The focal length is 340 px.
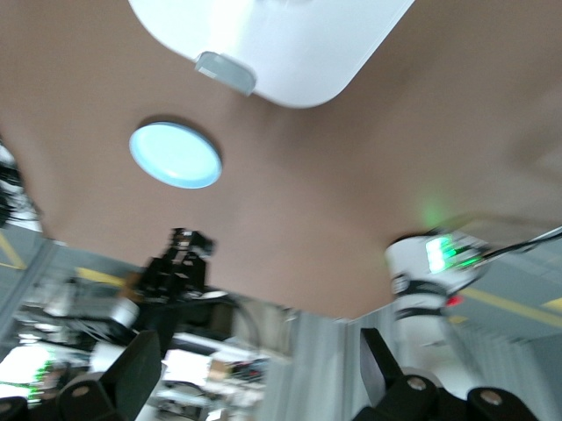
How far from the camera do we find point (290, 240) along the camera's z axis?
94.6 centimetres

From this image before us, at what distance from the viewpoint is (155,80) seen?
0.574m

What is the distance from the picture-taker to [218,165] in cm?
71.2

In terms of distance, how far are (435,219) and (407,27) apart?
18.11 inches

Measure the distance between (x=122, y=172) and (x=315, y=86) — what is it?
0.595 metres

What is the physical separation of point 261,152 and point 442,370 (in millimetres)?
542

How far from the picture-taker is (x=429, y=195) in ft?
2.333

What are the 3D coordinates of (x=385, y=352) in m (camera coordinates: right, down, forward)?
(0.038, 0.052, 0.124)

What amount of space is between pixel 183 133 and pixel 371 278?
28.31 inches

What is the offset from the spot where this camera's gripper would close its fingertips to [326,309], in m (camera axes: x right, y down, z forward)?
(0.182, 0.325, 1.176)

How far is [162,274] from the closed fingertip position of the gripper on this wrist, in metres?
0.351

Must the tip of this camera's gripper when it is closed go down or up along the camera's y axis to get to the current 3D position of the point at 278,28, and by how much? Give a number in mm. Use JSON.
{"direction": "up", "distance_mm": 237}

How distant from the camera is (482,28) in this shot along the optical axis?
43.6 centimetres

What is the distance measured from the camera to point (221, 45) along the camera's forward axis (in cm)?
34.5

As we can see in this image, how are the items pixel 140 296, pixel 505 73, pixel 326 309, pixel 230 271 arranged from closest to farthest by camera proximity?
pixel 140 296 < pixel 505 73 < pixel 230 271 < pixel 326 309

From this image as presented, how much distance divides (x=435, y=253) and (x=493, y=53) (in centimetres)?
46.3

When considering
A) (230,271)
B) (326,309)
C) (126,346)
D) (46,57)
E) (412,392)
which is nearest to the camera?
(412,392)

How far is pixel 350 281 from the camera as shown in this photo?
1.106 m

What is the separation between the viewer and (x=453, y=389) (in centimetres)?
59.7

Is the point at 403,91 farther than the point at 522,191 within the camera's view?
No

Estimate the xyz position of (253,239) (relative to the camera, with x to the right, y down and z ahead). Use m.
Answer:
(-0.084, 0.077, 0.966)

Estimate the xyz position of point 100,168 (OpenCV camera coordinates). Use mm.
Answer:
(-433, -102, 801)

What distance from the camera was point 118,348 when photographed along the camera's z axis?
0.397 meters

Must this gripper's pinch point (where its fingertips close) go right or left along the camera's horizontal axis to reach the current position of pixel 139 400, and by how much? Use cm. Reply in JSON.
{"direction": "left", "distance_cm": 4.4}

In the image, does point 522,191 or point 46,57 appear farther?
point 522,191

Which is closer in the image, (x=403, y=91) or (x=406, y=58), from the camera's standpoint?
(x=406, y=58)

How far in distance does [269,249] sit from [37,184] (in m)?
0.649
